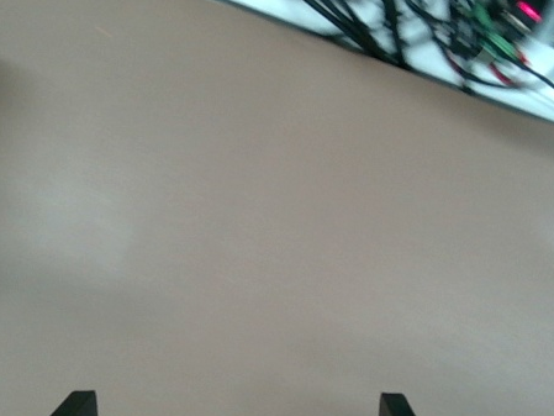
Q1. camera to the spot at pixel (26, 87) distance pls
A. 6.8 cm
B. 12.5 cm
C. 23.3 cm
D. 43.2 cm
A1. D.

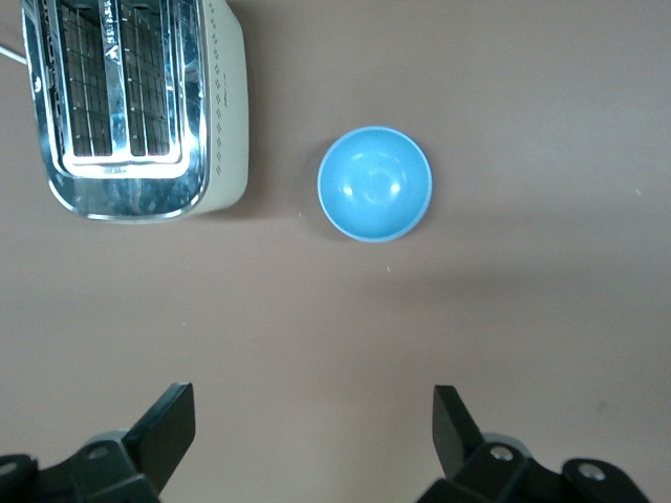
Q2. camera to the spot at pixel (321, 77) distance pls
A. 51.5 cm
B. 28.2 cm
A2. A.

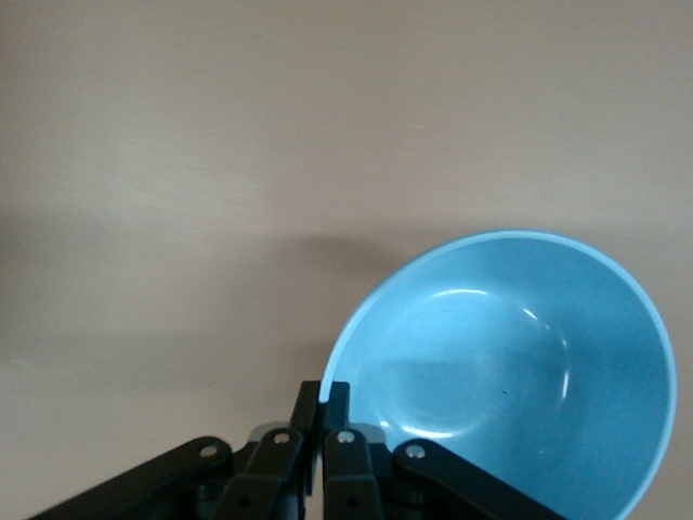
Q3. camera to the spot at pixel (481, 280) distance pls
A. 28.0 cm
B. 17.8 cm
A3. B.

